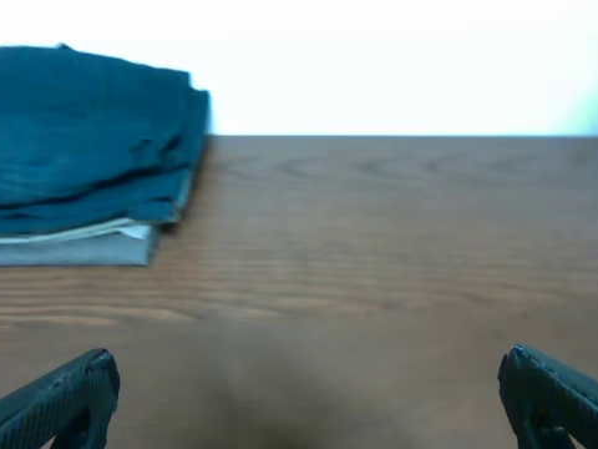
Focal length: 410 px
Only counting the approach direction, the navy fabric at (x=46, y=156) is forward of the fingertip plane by 11.9 in.
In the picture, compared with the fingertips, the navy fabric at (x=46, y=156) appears higher.
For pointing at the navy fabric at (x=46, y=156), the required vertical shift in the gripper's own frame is down.
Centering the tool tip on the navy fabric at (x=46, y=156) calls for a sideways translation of 9.9 in left.
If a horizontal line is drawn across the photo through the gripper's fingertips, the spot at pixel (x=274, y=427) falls below it.
